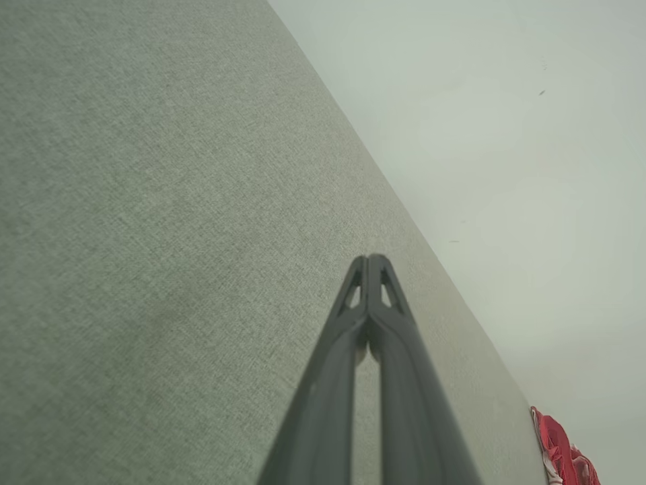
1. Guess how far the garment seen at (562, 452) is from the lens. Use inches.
20.1 inches
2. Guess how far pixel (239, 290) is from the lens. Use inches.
7.8 inches
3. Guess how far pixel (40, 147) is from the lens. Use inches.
6.0 inches
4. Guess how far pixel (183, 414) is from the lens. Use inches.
5.8 inches
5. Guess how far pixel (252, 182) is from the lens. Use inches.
9.7 inches
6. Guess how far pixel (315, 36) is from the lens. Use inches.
21.5 inches
